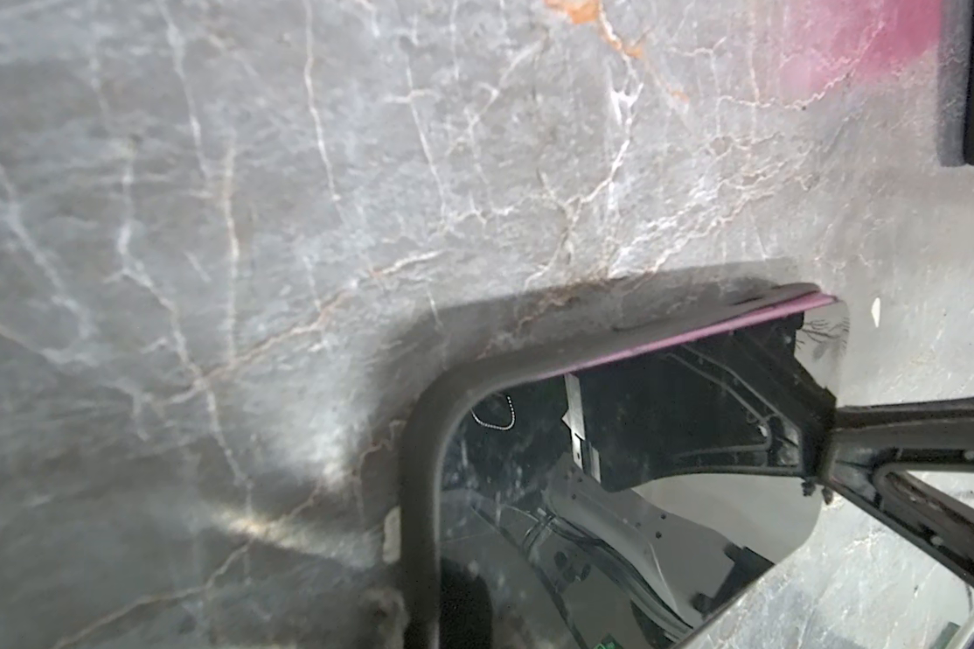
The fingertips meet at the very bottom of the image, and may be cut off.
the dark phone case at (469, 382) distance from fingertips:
1.5 inches
